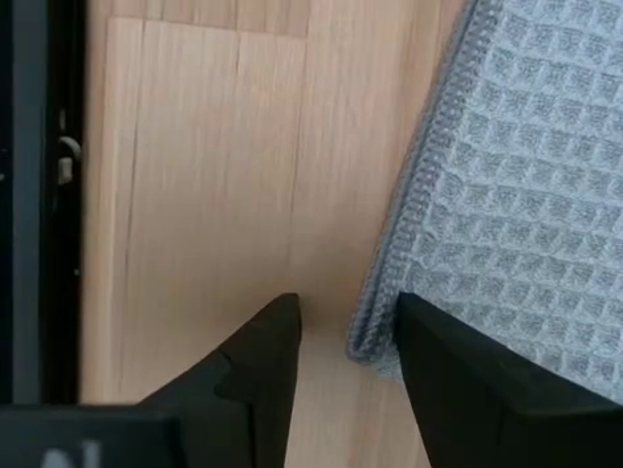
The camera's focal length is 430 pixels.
Question: the light grey towel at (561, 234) relative to the jaws, all three axes please
Measure in mm. No need to be exact. Don't use digits.
Answer: forty-five millimetres right, then twenty-three millimetres up, then five millimetres back

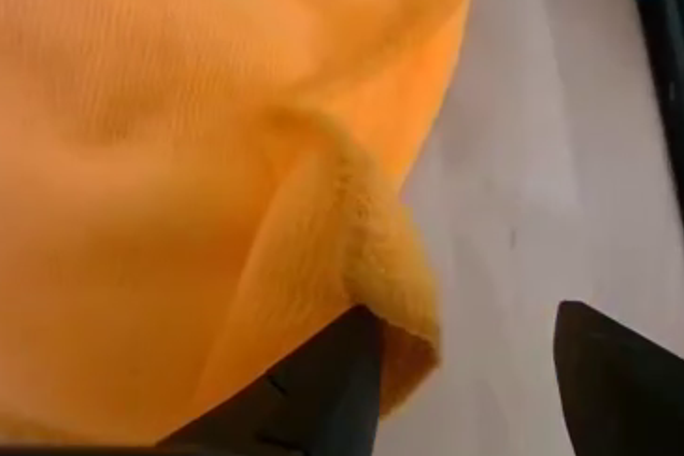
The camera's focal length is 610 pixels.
Question: the orange cloth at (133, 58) relative to the jaws, all three axes please
Measure in mm. No need to be exact. Don't use digits.
Answer: seventy millimetres left, then forty-four millimetres up, then thirty-four millimetres forward

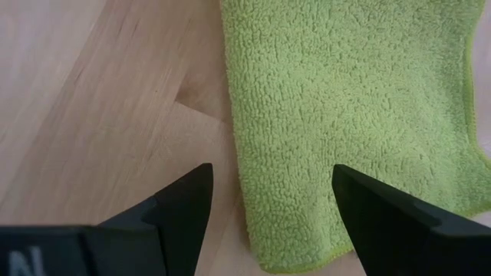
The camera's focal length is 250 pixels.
Question: the green towel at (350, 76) relative to the jaws, all three axes please
Measure in mm. No need to be exact. Don't use digits.
Answer: fifty-one millimetres right, then thirty-eight millimetres up, then fifty-three millimetres forward

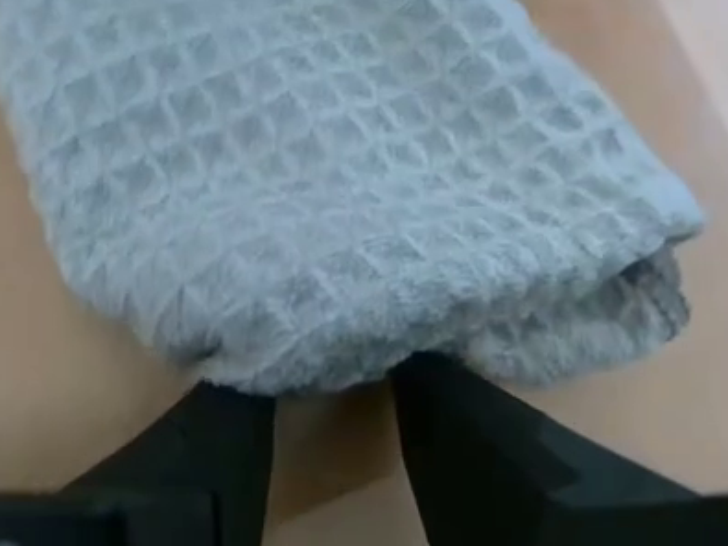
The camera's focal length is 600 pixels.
Question: the light grey towel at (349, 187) relative to the jaws, all three axes please
Measure in mm. No need to be exact. Don't use digits.
Answer: one millimetre right, then thirty-four millimetres up, then two millimetres forward

